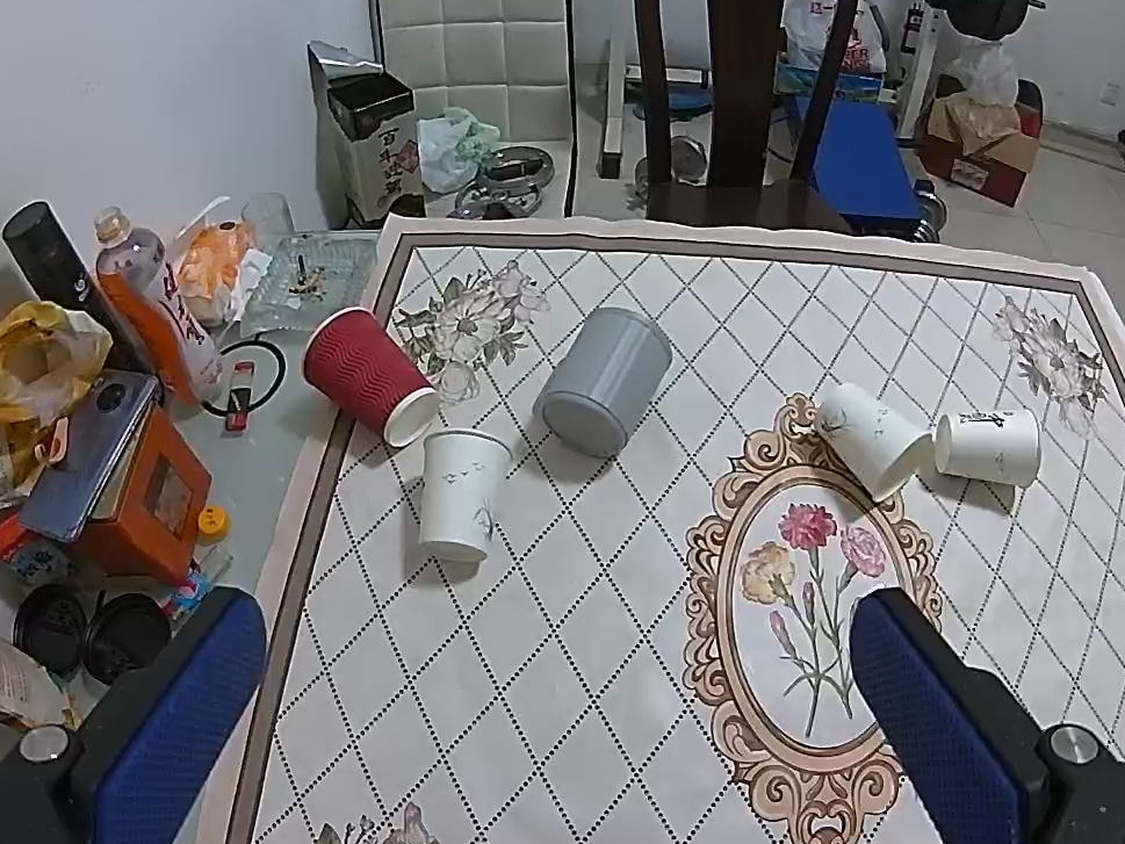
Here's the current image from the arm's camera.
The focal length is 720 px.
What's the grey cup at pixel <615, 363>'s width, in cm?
Roughly 8.1cm.
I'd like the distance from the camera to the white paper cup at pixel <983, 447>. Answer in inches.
It's about 20.9in away.
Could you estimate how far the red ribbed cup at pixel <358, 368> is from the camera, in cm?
Approximately 59.2cm.
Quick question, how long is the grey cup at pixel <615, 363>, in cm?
Probably 12.2cm.
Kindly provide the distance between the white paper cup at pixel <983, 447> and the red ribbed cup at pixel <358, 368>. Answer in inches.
Looks like 21.4in.
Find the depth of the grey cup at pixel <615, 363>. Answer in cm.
It's about 57.4cm away.
